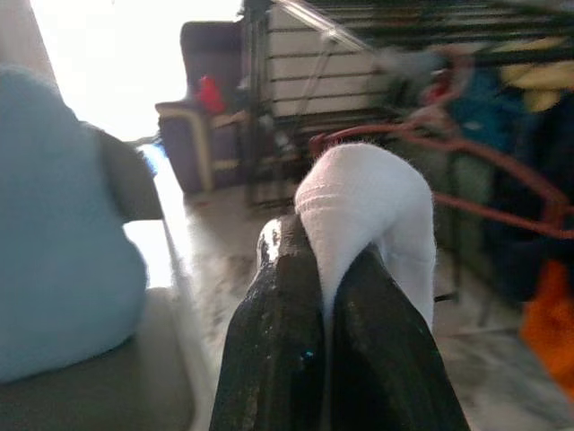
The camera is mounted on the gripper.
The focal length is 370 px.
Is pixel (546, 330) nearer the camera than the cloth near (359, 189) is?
No
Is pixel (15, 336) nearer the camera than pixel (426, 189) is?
No
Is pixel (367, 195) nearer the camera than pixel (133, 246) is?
Yes
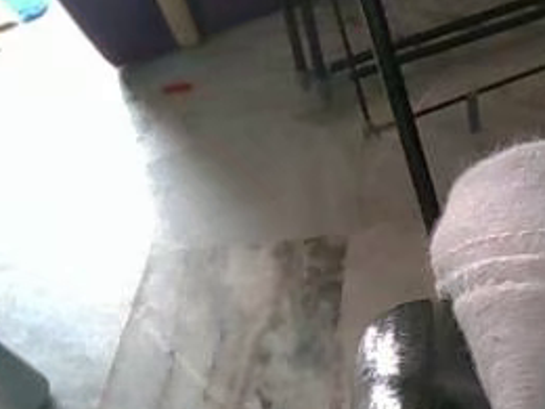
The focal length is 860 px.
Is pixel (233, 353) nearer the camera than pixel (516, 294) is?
No
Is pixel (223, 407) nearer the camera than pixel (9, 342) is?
Yes
